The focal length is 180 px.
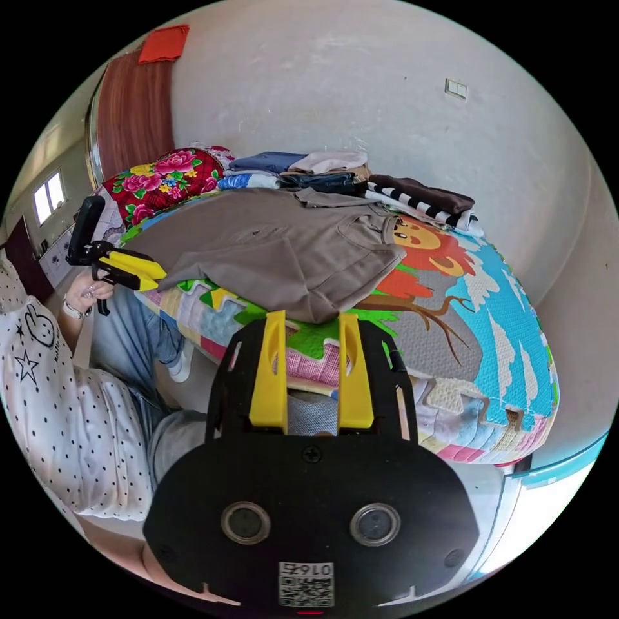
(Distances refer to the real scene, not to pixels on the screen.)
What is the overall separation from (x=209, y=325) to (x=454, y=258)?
1.895ft

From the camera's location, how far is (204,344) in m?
0.32

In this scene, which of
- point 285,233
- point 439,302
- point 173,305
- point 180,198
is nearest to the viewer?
point 439,302

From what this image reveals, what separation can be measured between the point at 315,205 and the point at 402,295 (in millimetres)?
460

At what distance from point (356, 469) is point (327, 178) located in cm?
89.2

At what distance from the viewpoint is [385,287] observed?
283 mm

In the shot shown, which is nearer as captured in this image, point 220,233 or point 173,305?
point 173,305

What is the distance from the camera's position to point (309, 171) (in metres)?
0.65

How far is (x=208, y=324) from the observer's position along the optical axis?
0.958 feet

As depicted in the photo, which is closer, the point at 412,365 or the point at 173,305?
the point at 412,365

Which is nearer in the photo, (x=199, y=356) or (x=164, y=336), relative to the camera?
(x=164, y=336)

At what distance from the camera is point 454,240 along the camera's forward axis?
1.508 ft

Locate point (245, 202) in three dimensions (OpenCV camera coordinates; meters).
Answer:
(-0.270, -0.463, 0.636)

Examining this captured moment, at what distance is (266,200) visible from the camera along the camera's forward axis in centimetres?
63.6

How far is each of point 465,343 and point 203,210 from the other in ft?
3.00

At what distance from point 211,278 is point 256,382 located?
27.1cm

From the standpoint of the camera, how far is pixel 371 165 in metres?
0.83

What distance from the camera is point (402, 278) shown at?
0.980 feet

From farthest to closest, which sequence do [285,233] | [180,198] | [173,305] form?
[180,198] > [285,233] > [173,305]

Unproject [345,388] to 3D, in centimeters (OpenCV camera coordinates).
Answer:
(1.4, 3.0, 7.0)

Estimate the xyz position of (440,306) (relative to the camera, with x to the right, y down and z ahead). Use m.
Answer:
(0.209, -0.014, 0.254)

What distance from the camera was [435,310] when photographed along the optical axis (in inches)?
9.81

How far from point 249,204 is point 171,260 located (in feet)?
1.34
